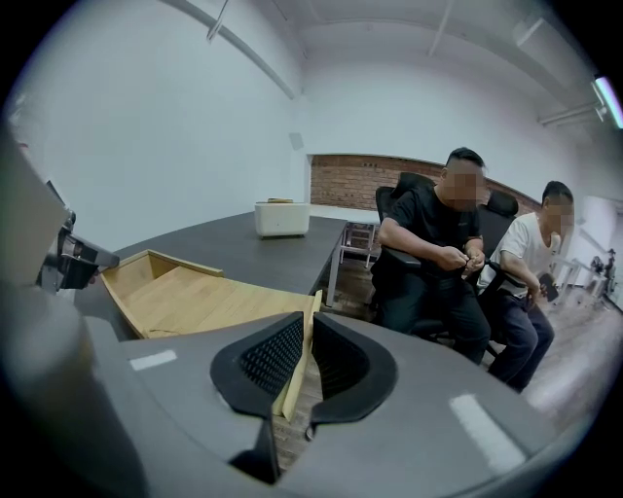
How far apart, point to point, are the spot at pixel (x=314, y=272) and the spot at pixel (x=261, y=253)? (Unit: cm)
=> approx. 18.1 cm
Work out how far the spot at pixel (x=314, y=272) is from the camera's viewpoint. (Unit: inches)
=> approx. 13.3 in
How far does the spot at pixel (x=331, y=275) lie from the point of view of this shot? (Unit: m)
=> approx. 1.130 m
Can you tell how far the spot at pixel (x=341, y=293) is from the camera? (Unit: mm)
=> approx. 1360 mm
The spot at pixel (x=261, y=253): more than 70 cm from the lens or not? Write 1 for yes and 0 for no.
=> 0
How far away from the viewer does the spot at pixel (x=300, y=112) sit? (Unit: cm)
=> approx. 149.1 cm
